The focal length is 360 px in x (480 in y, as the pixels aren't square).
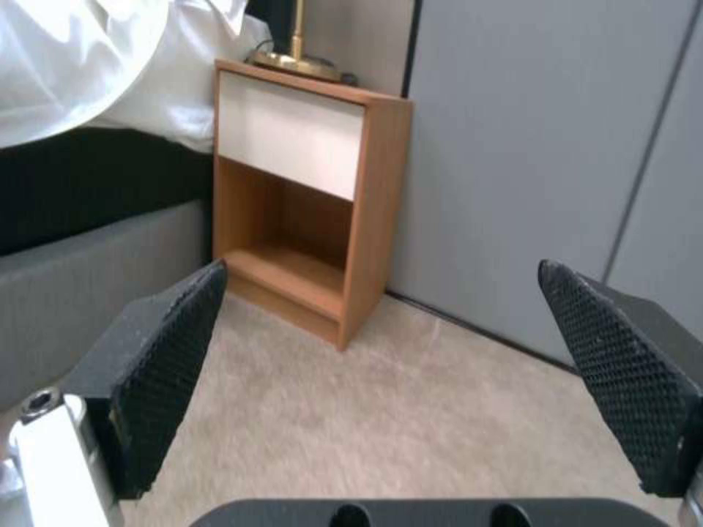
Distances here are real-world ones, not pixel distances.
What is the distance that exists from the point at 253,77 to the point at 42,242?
0.45m

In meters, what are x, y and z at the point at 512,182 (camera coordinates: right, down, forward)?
(0.422, -0.158, 0.932)

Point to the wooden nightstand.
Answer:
(307, 197)

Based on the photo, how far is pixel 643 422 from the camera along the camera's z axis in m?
0.08

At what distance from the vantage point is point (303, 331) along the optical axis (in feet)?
2.87

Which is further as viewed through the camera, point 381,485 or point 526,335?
point 526,335

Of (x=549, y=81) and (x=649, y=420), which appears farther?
(x=549, y=81)

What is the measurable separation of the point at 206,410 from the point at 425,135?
2.440 feet

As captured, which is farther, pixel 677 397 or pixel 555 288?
pixel 555 288

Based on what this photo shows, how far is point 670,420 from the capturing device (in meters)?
0.07

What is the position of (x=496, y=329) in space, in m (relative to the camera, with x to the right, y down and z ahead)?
(0.417, 0.144, 1.024)

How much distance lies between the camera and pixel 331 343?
0.86m

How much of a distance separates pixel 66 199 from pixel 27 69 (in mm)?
201

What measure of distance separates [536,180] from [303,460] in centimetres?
75.9

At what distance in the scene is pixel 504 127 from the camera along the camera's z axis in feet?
3.00

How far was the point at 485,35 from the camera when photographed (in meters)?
0.89

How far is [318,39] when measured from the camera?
104.5 centimetres

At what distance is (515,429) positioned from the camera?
750 mm
